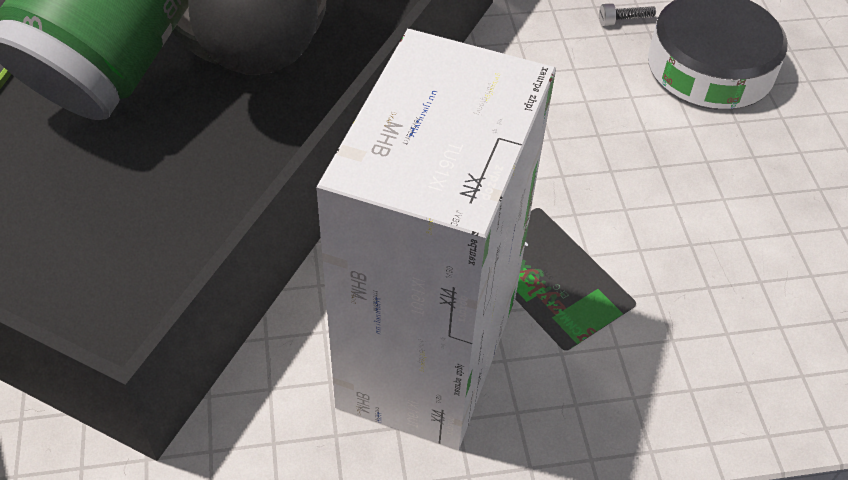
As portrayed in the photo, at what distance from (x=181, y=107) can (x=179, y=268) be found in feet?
0.420

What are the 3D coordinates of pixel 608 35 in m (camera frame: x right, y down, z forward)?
(0.128, -0.142, 0.693)

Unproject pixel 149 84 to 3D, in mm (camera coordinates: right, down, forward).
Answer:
(-178, -101, 645)

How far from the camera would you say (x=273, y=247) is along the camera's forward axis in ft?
1.699

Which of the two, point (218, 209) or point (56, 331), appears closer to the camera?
point (56, 331)

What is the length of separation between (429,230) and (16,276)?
0.291 meters

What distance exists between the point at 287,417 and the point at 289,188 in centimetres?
11.6

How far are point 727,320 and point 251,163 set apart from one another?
0.960ft

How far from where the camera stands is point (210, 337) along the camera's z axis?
48.9cm

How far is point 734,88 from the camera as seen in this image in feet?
2.068

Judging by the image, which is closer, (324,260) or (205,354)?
(324,260)

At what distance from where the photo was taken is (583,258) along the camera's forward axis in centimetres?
57.1

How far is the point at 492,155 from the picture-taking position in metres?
0.384

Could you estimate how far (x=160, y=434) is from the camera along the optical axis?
479 mm

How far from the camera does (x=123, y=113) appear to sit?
0.628 meters

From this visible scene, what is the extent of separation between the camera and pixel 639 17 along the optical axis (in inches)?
27.40
